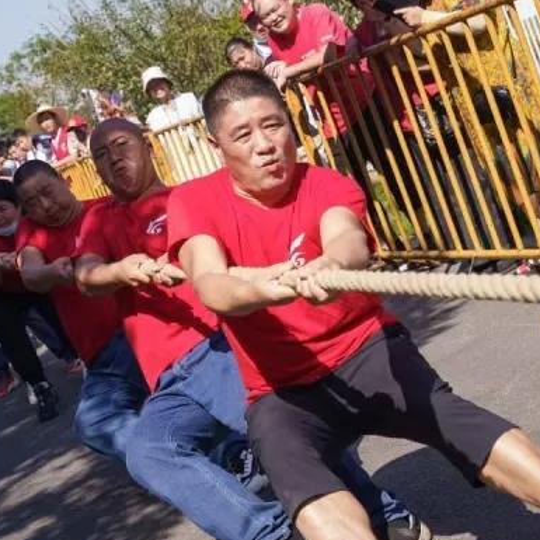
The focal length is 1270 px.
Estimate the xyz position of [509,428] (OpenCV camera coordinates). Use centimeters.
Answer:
(69, 46, 369)

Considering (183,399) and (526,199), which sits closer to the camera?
(183,399)

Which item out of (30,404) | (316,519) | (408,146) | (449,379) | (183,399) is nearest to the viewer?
(316,519)

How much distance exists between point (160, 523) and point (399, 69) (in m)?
3.01

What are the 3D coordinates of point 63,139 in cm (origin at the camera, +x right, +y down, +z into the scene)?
(-265, -167, 1615)

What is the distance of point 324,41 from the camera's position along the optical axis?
26.3 feet

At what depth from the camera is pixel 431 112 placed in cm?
699

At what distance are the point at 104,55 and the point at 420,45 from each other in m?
16.4

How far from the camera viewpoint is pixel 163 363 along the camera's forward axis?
5070 millimetres

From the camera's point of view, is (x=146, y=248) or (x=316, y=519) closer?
(x=316, y=519)

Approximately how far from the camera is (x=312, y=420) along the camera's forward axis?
157 inches

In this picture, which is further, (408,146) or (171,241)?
(408,146)

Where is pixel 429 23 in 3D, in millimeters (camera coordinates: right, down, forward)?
(840, -1297, 6611)

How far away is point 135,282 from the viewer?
15.5 feet

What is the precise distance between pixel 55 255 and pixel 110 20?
1683 cm

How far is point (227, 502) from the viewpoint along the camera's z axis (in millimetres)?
4493

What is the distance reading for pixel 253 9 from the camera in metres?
8.17

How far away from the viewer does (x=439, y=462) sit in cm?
514

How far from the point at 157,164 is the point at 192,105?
132cm

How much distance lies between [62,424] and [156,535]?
314 centimetres

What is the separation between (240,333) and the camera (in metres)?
4.05

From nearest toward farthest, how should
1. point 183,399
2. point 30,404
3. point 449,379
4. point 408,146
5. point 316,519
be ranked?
point 316,519, point 183,399, point 449,379, point 408,146, point 30,404

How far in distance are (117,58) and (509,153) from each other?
1680 cm
